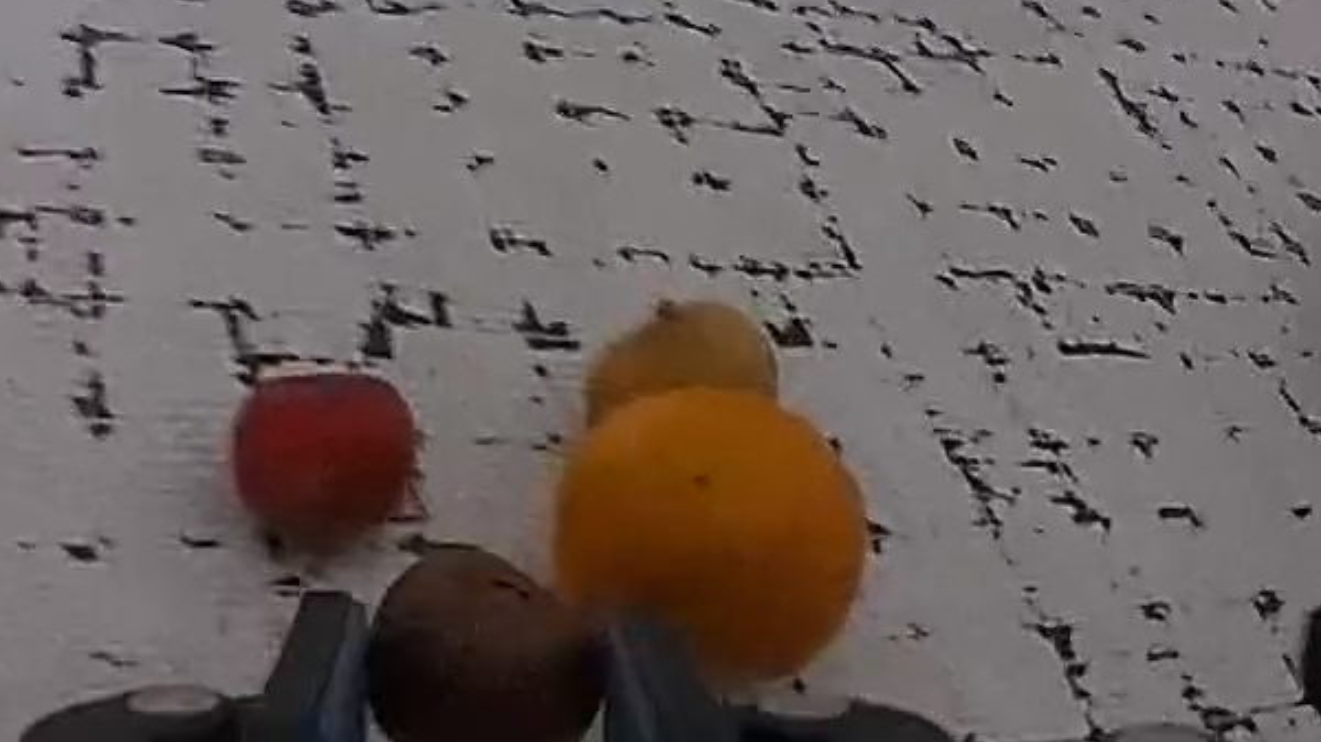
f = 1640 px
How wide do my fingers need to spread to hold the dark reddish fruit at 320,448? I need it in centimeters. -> roughly 2.3 cm
